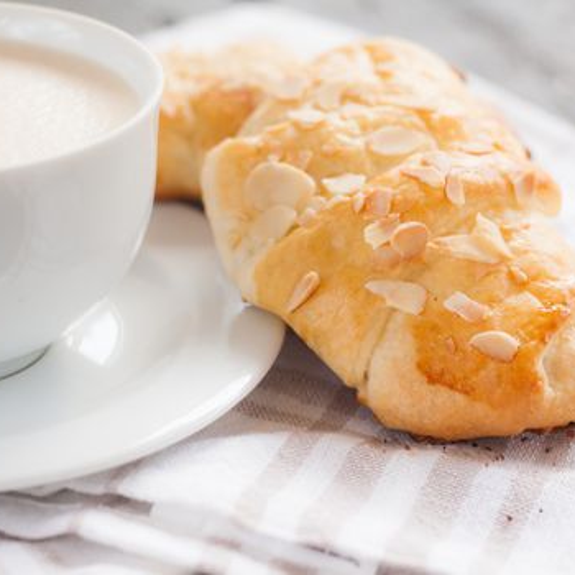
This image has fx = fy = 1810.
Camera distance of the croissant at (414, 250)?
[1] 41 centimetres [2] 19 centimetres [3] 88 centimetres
[1]
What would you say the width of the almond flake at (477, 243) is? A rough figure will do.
1 centimetre
